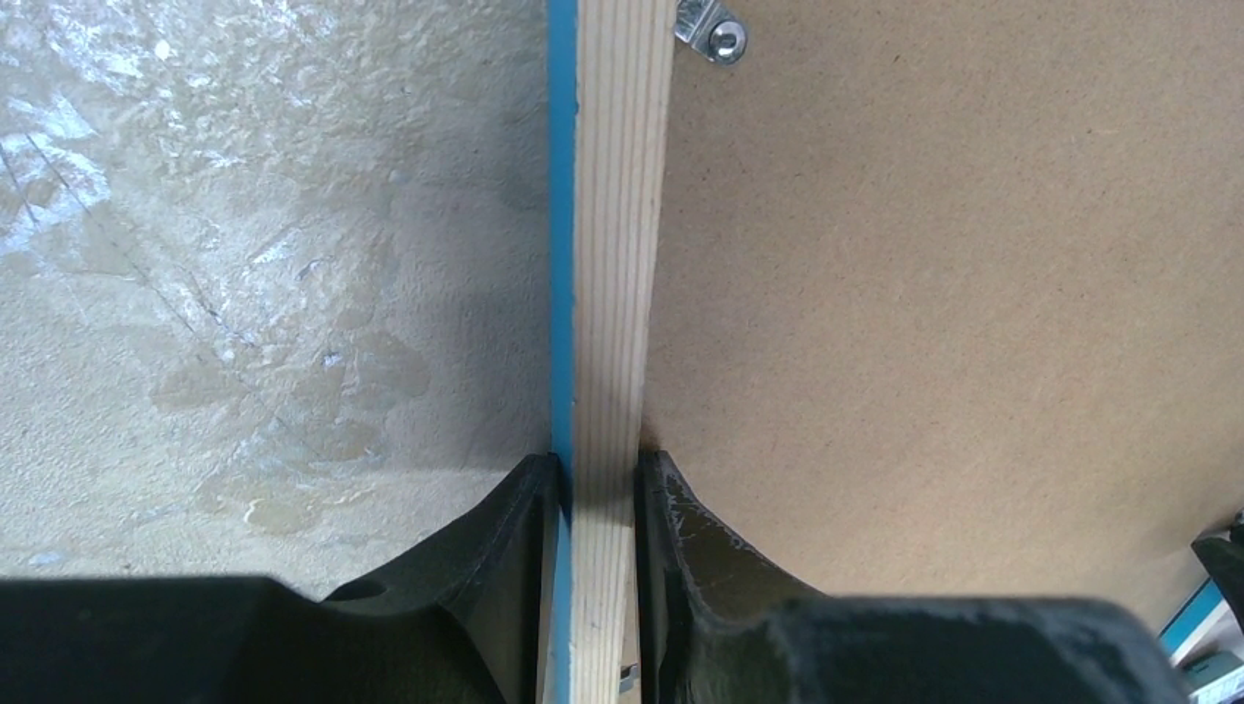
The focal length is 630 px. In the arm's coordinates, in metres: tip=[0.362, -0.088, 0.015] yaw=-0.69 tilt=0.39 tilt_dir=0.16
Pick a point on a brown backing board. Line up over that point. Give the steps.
Brown backing board: at (944, 395)
Where the gripper would land: (598, 464)
Error right in the picture ≈ 0.101 m
Error up in the picture ≈ -0.001 m
Picture right, in the arm's axes = (cos(yaw), sin(yaw)) = (cos(-0.69), sin(-0.69)) = (0.771, -0.637)
Picture up, in the arm's axes = (-sin(yaw), cos(yaw)) = (0.637, 0.771)
Move = error right * picture right + error up * picture up = 0.101 * (0.771, -0.637) + (-0.001) * (0.637, 0.771) = (0.077, -0.065) m
Target = tip + move = (0.362, -0.088) + (0.077, -0.065) = (0.439, -0.153) m
Length of the move = sqrt(0.077^2 + (-0.065)^2) = 0.101 m
Lined up already (within 0.02 m)? 0.101 >= 0.02, so no
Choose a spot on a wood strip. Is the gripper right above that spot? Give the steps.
Wood strip: at (628, 153)
Where the gripper would land: (598, 464)
Error right in the picture ≈ 0.005 m
Error up in the picture ≈ 0.073 m
Picture right, in the arm's axes = (cos(yaw), sin(yaw)) = (cos(-0.69), sin(-0.69)) = (0.771, -0.637)
Picture up, in the arm's axes = (-sin(yaw), cos(yaw)) = (0.637, 0.771)
Move = error right * picture right + error up * picture up = 0.005 * (0.771, -0.637) + 0.073 * (0.637, 0.771) = (0.050, 0.053) m
Target = tip + move = (0.362, -0.088) + (0.050, 0.053) = (0.412, -0.035) m
Length of the move = sqrt(0.050^2 + 0.053^2) = 0.073 m
Lined up (within 0.02 m)? 0.073 >= 0.02, so no
